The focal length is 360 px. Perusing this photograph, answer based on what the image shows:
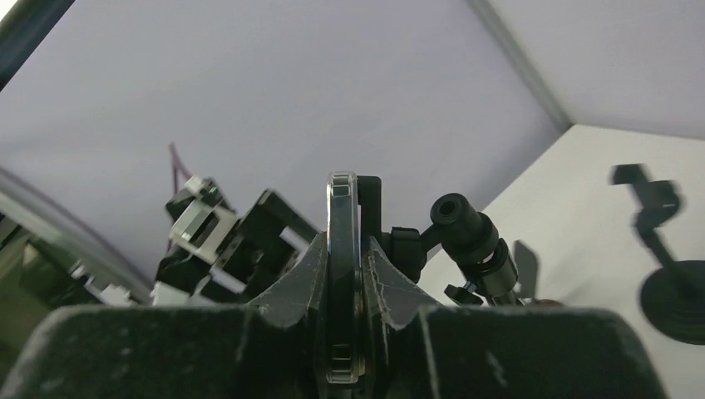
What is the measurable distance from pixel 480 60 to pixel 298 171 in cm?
49.9

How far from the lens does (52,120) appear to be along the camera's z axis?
0.742 meters

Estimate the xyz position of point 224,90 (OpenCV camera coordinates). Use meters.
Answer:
(-0.271, -0.238, 0.772)

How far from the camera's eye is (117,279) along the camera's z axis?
32.91 inches

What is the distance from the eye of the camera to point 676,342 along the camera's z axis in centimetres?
43.1

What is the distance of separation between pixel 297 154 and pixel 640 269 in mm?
666

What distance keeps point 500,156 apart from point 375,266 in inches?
35.38

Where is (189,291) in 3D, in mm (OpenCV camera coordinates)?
(-221, 124, 491)

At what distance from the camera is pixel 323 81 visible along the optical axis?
79.5 cm

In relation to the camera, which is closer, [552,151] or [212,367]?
[212,367]

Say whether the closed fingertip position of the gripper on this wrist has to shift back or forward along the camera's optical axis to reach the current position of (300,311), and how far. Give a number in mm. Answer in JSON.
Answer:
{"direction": "back", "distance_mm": 77}

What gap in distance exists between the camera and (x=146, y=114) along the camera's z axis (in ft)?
2.508

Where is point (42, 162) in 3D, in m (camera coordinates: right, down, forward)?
(-0.661, -0.082, 0.764)

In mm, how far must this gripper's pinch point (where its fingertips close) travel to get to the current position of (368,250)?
30

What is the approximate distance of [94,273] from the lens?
2.696 ft

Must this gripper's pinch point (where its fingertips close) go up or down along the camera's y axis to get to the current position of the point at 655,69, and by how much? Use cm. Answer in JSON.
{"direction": "up", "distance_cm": 22.7}

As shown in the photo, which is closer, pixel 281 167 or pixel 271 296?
pixel 271 296

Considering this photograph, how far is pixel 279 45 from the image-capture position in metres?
0.760

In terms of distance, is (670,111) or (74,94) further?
(74,94)

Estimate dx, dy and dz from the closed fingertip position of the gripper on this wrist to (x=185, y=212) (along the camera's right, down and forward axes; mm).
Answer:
(-165, -5, 213)

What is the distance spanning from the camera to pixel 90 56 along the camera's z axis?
28.23 inches

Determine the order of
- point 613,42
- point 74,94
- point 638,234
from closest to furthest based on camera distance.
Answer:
point 638,234 → point 613,42 → point 74,94

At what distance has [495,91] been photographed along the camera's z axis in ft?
2.815

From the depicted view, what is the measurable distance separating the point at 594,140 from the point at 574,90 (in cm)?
11.8

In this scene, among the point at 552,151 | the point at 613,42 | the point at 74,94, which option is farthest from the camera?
the point at 552,151

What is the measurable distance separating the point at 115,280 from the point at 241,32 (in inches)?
24.97

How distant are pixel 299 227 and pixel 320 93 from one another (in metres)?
0.469
